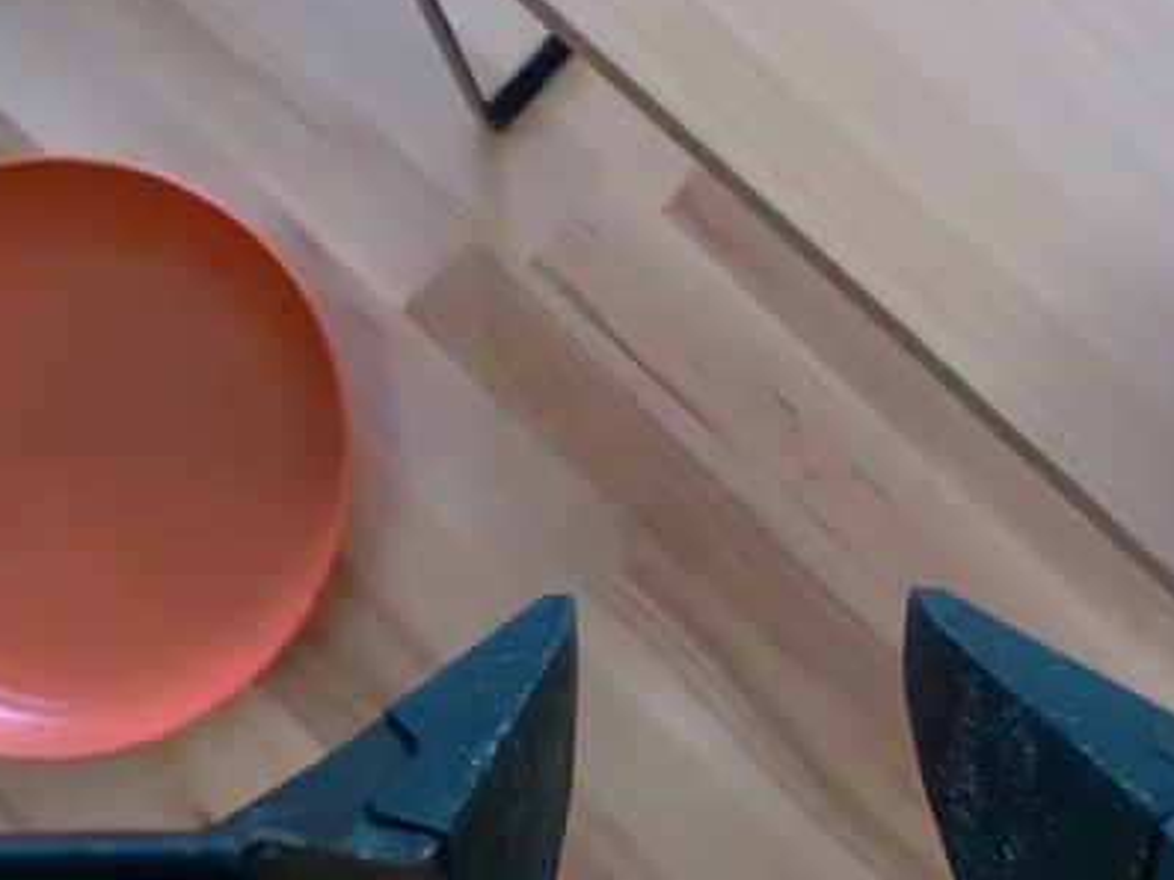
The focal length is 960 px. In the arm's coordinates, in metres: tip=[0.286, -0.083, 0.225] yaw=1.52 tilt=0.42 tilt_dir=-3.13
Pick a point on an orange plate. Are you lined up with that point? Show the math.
Orange plate: at (48, 419)
Going straight down, the gripper lands at: (704, 556)
Offset right in the picture ≈ -0.232 m
Offset up in the picture ≈ 0.048 m
Picture right, in the arm's axes = (cos(yaw), sin(yaw)) = (cos(1.52), sin(1.52)) = (0.051, 0.999)
Picture up, in the arm's axes = (-sin(yaw), cos(yaw)) = (-0.999, 0.051)
Move = offset right * picture right + offset up * picture up = -0.232 * (0.051, 0.999) + 0.048 * (-0.999, 0.051) = (-0.060, -0.229) m
Goal = tip + move = (0.286, -0.083) + (-0.060, -0.229) = (0.226, -0.312) m
Distance to move = sqrt((-0.060)^2 + (-0.229)^2) = 0.237 m
Lined up (within 0.02 m)? 0.237 >= 0.02, so no
